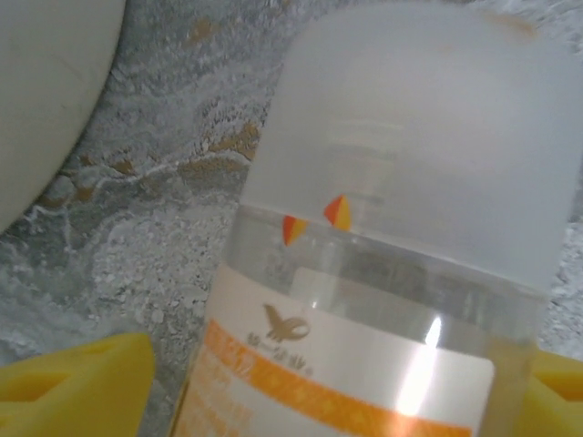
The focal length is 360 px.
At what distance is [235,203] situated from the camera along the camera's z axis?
0.346 feet

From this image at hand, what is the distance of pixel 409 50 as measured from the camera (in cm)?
4.9

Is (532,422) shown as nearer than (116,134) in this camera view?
Yes

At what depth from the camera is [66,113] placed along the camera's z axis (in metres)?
0.10

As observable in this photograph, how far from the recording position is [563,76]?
0.320 ft

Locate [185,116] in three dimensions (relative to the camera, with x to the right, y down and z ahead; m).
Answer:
(-0.034, -0.031, 0.109)

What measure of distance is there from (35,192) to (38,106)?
0.097 ft

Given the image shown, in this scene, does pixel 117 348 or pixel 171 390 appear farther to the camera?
pixel 171 390

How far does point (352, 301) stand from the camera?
45mm

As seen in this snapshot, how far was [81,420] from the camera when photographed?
65mm

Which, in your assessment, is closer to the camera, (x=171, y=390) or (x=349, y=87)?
(x=349, y=87)

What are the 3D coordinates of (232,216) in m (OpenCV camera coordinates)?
(-0.019, -0.001, 0.105)

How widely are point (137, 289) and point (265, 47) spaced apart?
0.271 feet

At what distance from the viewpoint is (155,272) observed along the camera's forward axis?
106mm

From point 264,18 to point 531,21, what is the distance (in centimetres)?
7.7

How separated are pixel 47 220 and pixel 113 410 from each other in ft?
0.22

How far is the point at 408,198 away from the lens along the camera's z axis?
0.157 feet

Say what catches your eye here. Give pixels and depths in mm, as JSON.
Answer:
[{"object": "frosted white cap", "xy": [419, 137], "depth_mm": 49}]
